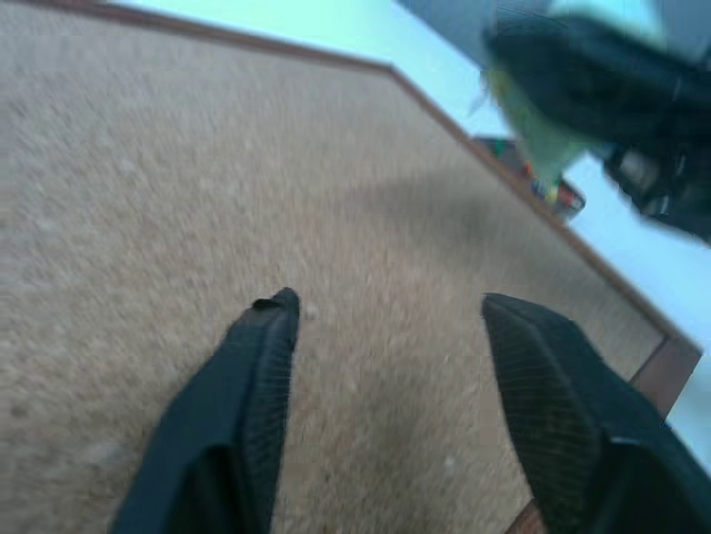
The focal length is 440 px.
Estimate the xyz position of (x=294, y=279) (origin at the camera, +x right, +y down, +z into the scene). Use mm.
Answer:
(-20, 4, 141)

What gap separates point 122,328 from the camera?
103 mm

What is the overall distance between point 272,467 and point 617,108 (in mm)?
131

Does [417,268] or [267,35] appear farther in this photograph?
[267,35]

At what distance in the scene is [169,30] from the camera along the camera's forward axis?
0.723 ft

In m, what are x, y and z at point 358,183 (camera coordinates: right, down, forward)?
(0.001, -0.040, 0.202)

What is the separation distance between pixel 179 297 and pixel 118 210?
3.5 cm

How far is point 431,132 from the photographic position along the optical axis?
298mm

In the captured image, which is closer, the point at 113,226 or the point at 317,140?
the point at 113,226

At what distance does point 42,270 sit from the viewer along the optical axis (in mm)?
104

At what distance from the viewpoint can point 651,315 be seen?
0.24m

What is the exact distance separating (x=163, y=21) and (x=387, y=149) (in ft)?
0.43

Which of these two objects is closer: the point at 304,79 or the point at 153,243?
the point at 153,243

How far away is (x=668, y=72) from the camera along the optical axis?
120 millimetres

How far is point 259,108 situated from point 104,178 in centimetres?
9.5

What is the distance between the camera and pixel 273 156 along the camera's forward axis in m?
0.19

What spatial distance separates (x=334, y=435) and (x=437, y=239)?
113 mm

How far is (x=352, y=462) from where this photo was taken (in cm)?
10.7

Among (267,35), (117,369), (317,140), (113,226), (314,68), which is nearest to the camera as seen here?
(117,369)

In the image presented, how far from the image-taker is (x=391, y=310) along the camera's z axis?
0.15 m

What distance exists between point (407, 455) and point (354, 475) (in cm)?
1.7

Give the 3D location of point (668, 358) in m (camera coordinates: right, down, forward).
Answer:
(0.158, 0.046, 0.219)

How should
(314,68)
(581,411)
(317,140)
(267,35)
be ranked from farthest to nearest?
(267,35) → (314,68) → (317,140) → (581,411)
